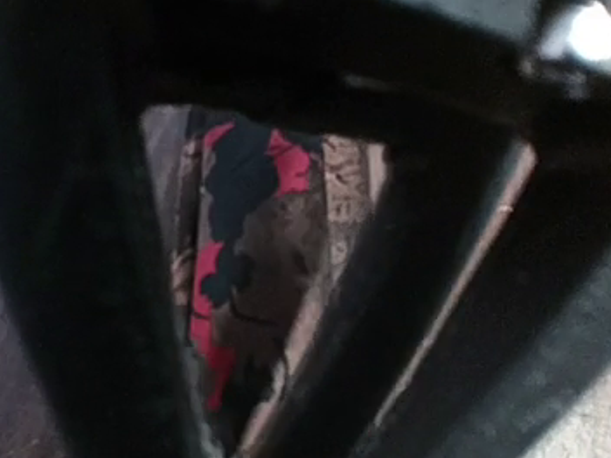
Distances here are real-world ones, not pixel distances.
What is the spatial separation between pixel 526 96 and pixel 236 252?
90mm

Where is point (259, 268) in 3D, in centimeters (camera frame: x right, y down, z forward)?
(-0.9, 0.8, 11.5)

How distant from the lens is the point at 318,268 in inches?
4.47

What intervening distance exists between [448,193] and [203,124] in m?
0.119

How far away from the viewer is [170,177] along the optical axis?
15.3 centimetres

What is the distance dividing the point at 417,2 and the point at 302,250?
8.7 cm

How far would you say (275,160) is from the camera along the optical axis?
13.5cm

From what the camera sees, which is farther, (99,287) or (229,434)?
(229,434)

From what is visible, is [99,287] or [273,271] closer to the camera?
[99,287]

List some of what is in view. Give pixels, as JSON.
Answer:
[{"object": "tie", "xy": [256, 264]}]

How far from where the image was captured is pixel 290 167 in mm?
133

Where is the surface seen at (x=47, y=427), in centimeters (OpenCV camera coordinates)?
(-5.4, 4.1, 10.9)

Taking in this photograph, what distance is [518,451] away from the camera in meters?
0.040

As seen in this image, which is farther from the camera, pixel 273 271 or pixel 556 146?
pixel 273 271

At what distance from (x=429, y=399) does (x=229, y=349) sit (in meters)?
0.070

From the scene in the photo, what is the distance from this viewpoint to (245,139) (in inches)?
5.86

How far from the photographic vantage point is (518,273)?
0.139 feet

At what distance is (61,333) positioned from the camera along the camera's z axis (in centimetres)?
3.2
